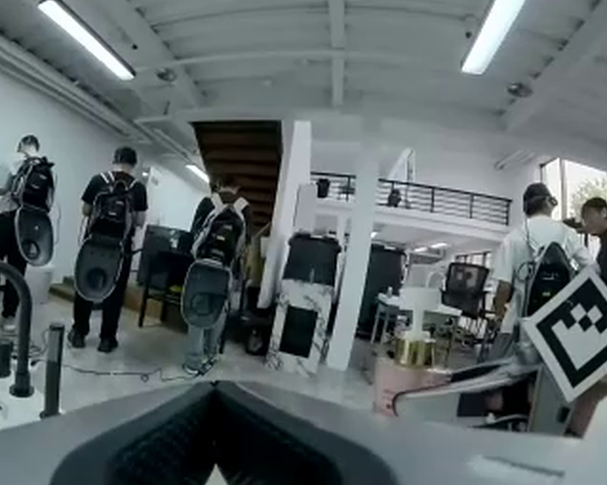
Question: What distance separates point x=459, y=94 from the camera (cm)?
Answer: 296 cm.

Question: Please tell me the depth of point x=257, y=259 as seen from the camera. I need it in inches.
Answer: 137 in.

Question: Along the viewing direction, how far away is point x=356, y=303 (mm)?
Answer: 3024 mm.

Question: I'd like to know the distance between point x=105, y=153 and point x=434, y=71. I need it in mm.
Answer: 4427 mm.

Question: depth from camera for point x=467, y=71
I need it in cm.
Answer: 209 cm.

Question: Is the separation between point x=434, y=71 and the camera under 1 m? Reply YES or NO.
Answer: NO.

